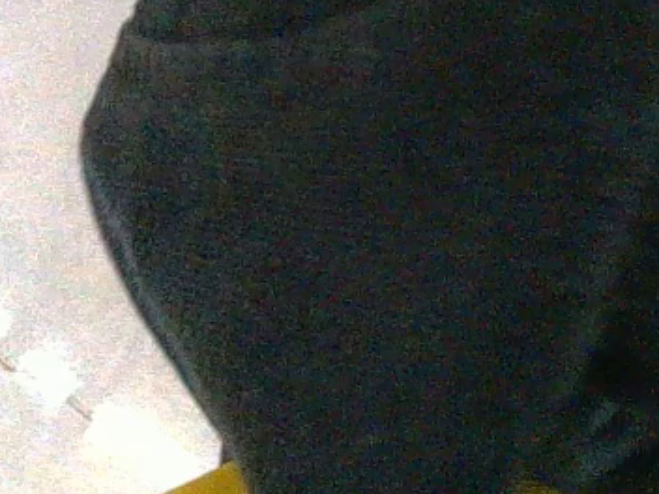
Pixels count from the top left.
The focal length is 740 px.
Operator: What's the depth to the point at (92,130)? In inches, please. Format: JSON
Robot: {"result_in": 4.4}
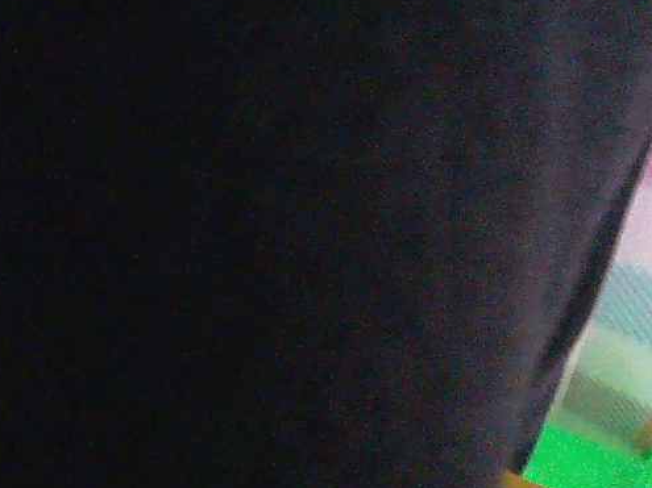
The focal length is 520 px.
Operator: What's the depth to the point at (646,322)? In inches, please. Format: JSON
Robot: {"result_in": 18.0}
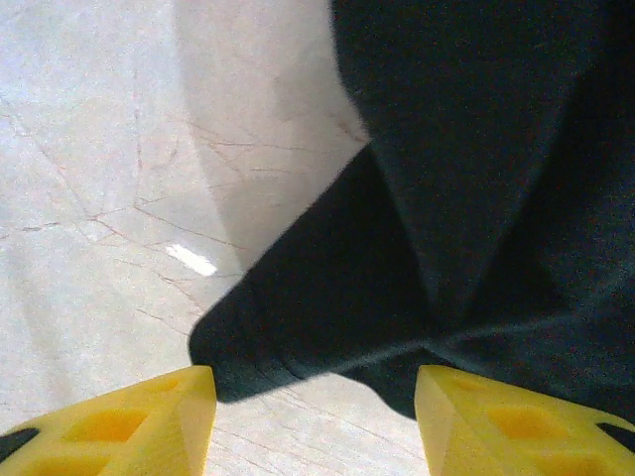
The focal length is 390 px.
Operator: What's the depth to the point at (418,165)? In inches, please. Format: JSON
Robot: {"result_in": 3.3}
